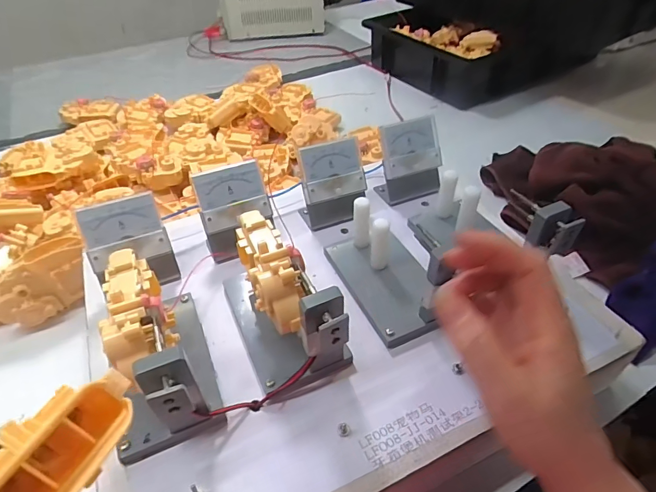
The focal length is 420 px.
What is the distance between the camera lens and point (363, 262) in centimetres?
37.9

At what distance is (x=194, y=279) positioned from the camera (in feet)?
1.26

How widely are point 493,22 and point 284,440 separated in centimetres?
84.4

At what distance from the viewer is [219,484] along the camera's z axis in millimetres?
259

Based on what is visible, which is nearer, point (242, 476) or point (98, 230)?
point (242, 476)

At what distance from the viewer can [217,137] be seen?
655 mm

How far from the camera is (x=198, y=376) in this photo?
30.8 cm

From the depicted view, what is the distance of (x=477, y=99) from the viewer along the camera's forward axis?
30.85 inches

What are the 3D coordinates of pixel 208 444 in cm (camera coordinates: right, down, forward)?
(-7.9, 13.2, 27.6)

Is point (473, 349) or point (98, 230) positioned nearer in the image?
point (473, 349)

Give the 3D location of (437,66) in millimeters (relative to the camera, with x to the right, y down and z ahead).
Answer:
(204, -332, 773)

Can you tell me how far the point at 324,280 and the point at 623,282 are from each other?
332 mm

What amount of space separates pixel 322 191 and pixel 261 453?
240 millimetres

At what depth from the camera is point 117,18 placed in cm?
203.9

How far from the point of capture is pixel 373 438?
27.8 centimetres

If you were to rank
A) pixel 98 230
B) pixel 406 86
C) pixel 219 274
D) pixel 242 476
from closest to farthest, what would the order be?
pixel 242 476 → pixel 98 230 → pixel 219 274 → pixel 406 86

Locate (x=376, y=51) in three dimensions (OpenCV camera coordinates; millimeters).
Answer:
(104, -413, 885)

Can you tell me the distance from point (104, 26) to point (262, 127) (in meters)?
1.92

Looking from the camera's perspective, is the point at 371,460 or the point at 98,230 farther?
the point at 98,230

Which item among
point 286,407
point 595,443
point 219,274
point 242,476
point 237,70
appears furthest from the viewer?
point 237,70

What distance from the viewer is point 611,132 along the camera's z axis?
0.64 m

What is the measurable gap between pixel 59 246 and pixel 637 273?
60.3cm

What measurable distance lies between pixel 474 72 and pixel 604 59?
1008 mm
